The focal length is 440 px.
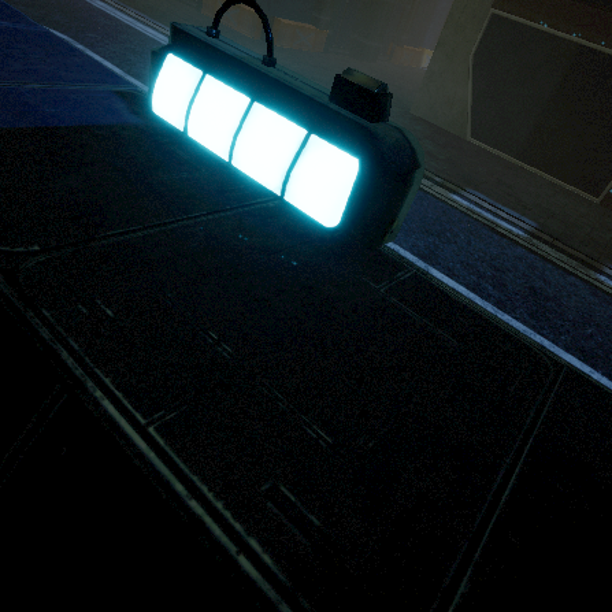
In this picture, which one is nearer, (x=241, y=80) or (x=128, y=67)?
(x=241, y=80)

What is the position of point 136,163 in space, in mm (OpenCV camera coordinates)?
(-640, -543, 1667)

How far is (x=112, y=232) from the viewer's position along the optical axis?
1.29 metres

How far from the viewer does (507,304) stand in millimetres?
5928

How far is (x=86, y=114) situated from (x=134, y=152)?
1.24ft

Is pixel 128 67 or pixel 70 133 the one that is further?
pixel 128 67

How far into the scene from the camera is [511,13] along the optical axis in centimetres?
1159

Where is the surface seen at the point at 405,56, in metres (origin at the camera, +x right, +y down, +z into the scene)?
(5.47, -13.69, 23.71)

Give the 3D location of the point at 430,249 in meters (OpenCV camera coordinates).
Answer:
(1.90, -0.87, 6.60)

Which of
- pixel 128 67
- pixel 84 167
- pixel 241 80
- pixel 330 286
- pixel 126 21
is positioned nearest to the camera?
pixel 330 286

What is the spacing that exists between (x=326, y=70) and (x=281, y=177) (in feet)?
53.7

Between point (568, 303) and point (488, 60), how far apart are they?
30.1 feet

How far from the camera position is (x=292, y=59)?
15542mm

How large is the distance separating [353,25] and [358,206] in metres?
22.3

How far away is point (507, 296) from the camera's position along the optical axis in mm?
6120

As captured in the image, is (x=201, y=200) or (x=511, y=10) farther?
(x=511, y=10)

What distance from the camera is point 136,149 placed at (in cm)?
176

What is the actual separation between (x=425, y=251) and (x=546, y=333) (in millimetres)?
1998

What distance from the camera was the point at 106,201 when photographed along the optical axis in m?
1.41

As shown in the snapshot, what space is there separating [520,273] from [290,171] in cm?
633

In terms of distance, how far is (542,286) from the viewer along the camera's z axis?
670cm

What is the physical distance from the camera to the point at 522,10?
1142 centimetres

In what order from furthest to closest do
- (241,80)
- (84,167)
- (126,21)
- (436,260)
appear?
(126,21)
(436,260)
(241,80)
(84,167)
